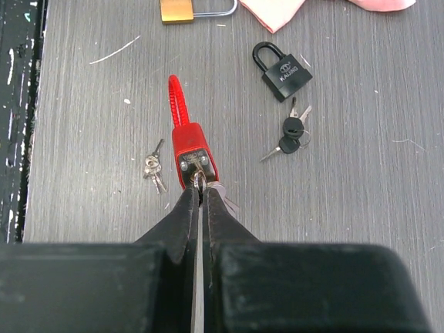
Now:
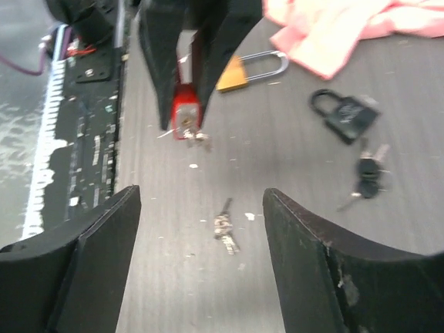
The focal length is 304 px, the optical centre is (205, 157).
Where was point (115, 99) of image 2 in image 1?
[35, 7]
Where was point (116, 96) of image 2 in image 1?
[36, 3]
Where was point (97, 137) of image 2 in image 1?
[11, 51]
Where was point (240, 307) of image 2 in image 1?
hidden
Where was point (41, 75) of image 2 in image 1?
out of view
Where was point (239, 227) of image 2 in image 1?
[169, 169]
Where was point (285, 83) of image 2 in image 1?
[231, 28]
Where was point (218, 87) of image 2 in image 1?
[162, 18]
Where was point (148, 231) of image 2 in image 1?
[72, 165]
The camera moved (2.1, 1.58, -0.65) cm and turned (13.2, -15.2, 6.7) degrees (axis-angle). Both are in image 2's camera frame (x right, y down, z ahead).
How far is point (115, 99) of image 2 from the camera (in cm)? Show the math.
In image 1: (35, 7)
Lens distortion: small
Without the rotation = (35, 7) rotated by (-13.2, 15.2, -6.7) degrees = (127, 110)
Disparity in x = 127 - 115 = 12 px
Pixels from centre = 127 - 205 = -78 px
Depth = (focal length * move right - pixels from centre * move ahead) / disparity = (304 * 2.1 - (-78) * (-0.65)) / 12 = (638.4 - 50.7) / 12 = 587.7 / 12 = 49.0 cm
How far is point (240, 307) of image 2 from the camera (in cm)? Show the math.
In image 1: hidden, so can't triangulate
Depth: about 36.6 cm
